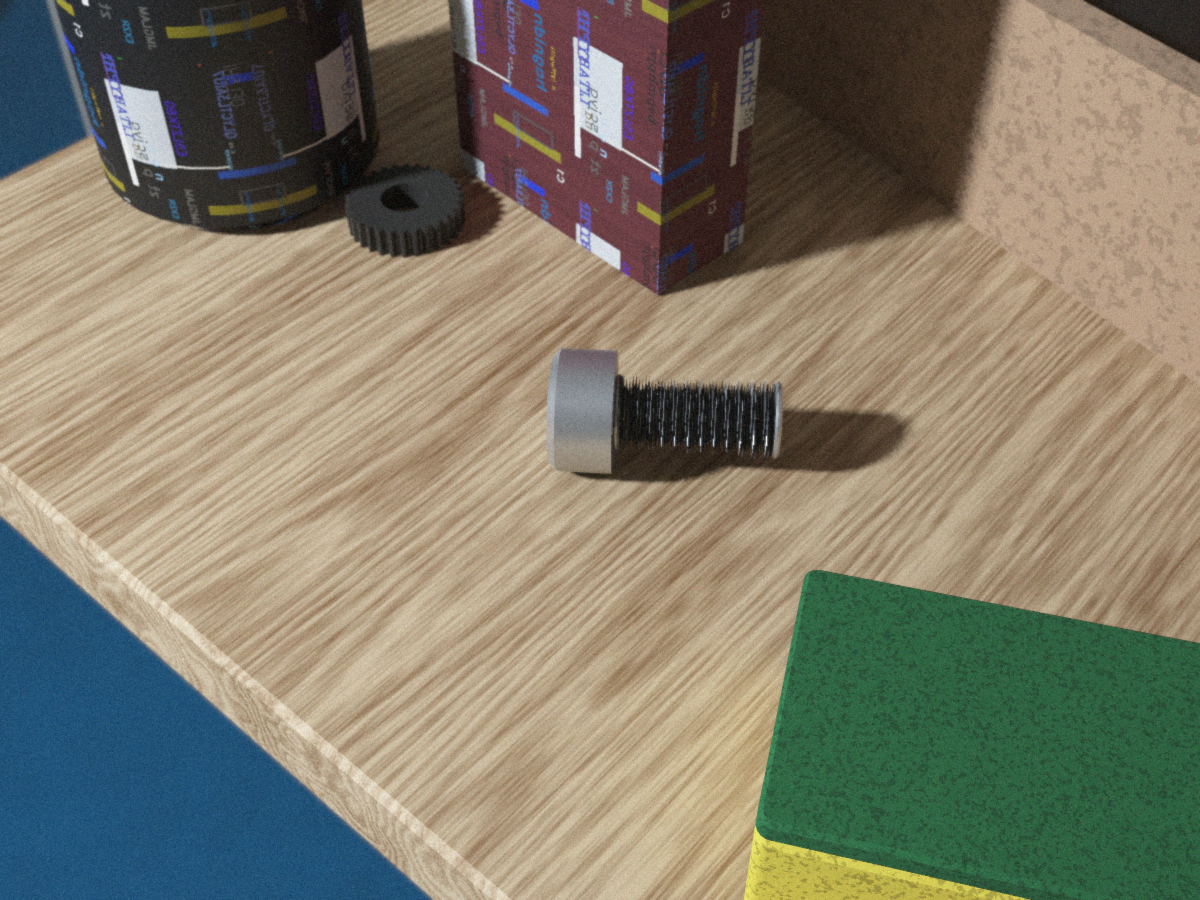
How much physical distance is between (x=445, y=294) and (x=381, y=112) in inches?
3.93

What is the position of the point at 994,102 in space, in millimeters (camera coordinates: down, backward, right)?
(-99, -409, 113)

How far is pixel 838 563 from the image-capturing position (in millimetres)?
345

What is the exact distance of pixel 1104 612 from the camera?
0.334m

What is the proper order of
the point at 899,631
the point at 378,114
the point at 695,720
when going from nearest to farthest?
the point at 899,631
the point at 695,720
the point at 378,114

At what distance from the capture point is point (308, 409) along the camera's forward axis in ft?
1.252

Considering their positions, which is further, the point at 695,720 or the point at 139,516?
the point at 139,516

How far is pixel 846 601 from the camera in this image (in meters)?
0.288

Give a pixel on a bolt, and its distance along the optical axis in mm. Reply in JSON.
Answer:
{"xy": [620, 411], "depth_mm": 351}

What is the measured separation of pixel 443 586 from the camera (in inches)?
13.37

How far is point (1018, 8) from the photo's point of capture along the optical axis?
15.23 inches

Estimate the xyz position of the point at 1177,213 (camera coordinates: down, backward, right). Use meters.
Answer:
(-0.061, -0.371, 0.150)

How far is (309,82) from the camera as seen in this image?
0.408 meters

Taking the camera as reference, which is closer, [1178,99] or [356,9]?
[1178,99]

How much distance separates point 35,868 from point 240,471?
3.508ft

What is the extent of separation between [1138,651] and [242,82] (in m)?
0.274

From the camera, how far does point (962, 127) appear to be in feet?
1.390

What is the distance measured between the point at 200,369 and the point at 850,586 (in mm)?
197
